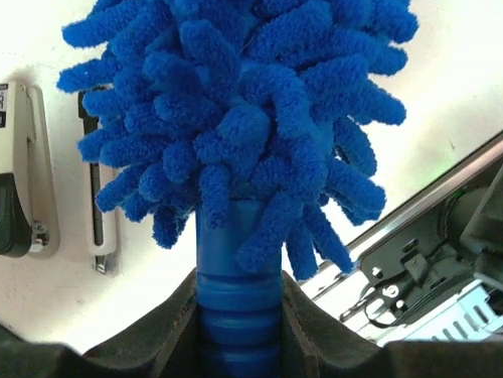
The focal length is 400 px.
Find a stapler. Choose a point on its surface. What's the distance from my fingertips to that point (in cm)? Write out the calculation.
Where the fingertips would meet: at (239, 277), depth ≈ 14.9 cm
Stapler: at (20, 227), depth ≈ 31.6 cm
Ahead = object depth - fingertip depth = 31.6 - 14.9 = 16.7 cm
Right of the fingertips ≈ -17.8 cm
Down from the fingertips ≈ -2.0 cm
Straight-line distance = √(ahead² + right² + down²) = √(16.7² + (-17.8)² + (-2.0)²) = 24.5 cm
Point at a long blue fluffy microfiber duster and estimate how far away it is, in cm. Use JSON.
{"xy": [239, 96], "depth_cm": 9.6}
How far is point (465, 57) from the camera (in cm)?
32.7
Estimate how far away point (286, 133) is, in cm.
9.4
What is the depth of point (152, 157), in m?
0.102
